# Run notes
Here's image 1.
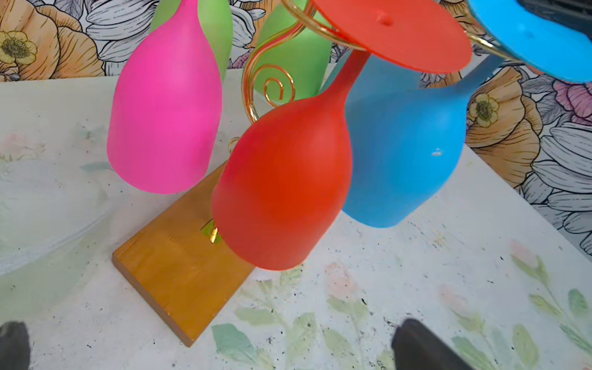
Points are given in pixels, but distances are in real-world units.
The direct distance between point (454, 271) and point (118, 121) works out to 51.4 centimeters.
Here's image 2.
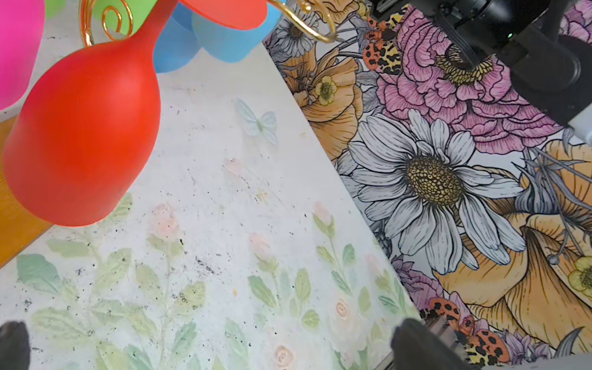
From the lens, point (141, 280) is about 42.2 centimeters away.
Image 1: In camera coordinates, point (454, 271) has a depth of 60.1 centimeters.
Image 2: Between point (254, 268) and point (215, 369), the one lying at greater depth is point (254, 268).
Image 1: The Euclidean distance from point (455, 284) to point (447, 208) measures 13.9 centimeters.
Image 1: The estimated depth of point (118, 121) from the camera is 23.4 centimeters.
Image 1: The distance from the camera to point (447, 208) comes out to 68.8 centimeters.
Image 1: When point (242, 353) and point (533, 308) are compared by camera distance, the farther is point (533, 308).
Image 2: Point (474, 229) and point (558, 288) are 13.2 centimeters apart.
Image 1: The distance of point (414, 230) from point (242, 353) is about 32.8 centimeters.
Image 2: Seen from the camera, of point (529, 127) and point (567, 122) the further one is point (529, 127).
